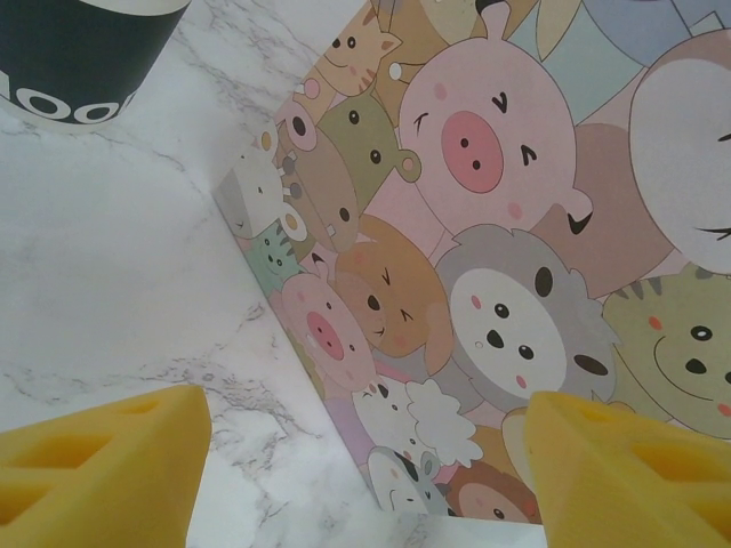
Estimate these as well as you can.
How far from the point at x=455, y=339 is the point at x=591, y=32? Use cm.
~11.0 cm

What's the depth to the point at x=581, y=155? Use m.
~0.122 m

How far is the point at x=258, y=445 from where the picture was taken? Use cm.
~22.7 cm

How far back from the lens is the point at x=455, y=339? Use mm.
~176 mm

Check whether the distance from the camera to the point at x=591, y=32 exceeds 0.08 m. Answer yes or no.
yes

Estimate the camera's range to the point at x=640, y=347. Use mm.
~129 mm

